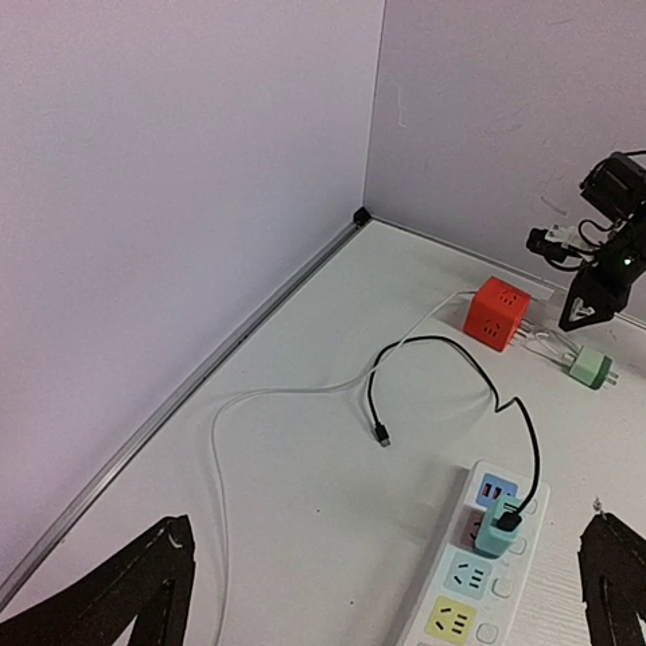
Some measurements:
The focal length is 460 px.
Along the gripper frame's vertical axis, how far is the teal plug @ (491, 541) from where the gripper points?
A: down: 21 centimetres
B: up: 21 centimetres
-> A
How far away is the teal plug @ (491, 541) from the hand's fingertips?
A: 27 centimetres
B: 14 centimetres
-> A
